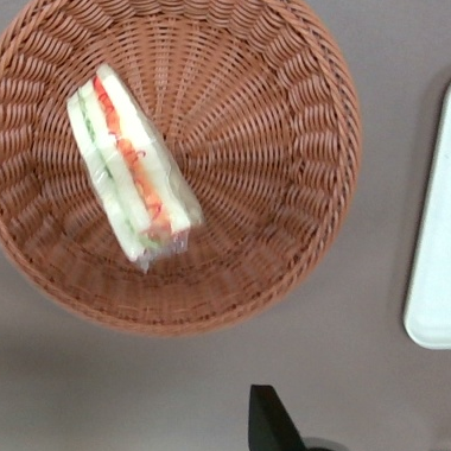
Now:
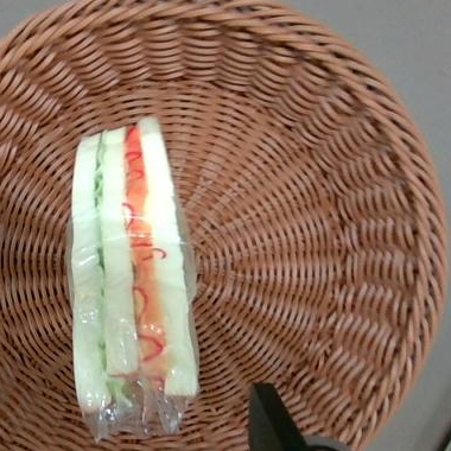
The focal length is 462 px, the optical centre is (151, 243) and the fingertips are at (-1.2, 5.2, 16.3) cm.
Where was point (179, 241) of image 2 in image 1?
[151, 141]
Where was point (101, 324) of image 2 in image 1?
[122, 209]
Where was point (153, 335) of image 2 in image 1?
[155, 202]
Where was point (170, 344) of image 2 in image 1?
[164, 203]
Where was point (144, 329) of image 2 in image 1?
[148, 201]
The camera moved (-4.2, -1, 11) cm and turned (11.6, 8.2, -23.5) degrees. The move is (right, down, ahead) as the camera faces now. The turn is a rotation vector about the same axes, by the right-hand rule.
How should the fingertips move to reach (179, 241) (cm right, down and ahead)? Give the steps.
In image 1: (151, 141)
Lens distortion: small
Without the rotation = (151, 141) rotated by (-11.6, -8.2, 23.5) degrees = (108, 228)
Disparity in x = 108 - 179 = -71 px
Pixels from centre = 108 - 151 = -43 px
Depth = (focal length · move right - pixels from centre · move ahead) / disparity = (462 · (-4.2) - (-43) · 11) / (-71) = (-1940.4 - (-473)) / (-71) = -1467.4 / (-71) = 20.7 cm
Right of the camera = (x - centre x) · depth / focal length = (179 - 151) · 20.7 / 462 = 1.3 cm
Down from the camera = (y - centre y) · depth / focal length = (241 - 243) · 20.7 / 462 = -0.1 cm
Offset = (right, down, depth) - fingertips = (1.3, -0.1, 20.7) - (-1.2, 5.2, 16.3) = (2.5, -5.3, 4.4) cm
Between the fingers? no
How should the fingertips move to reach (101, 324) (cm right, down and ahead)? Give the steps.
In image 1: (122, 209)
Lens distortion: small
Without the rotation = (122, 209) rotated by (-11.6, -8.2, 23.5) degrees = (53, 278)
Disparity in x = 53 - 101 = -48 px
Pixels from centre = 53 - 151 = -98 px
Depth = (focal length · move right - pixels from centre · move ahead) / disparity = (462 · (-4.2) - (-98) · 11) / (-48) = (-1940.4 - (-1078)) / (-48) = -862.4 / (-48) = 18.0 cm
Right of the camera = (x - centre x) · depth / focal length = (101 - 151) · 18.0 / 462 = -1.9 cm
Down from the camera = (y - centre y) · depth / focal length = (324 - 243) · 18.0 / 462 = 3.2 cm
Offset = (right, down, depth) - fingertips = (-1.9, 3.2, 18.0) - (-1.2, 5.2, 16.3) = (-0.7, -2.0, 1.7) cm
Between the fingers? no
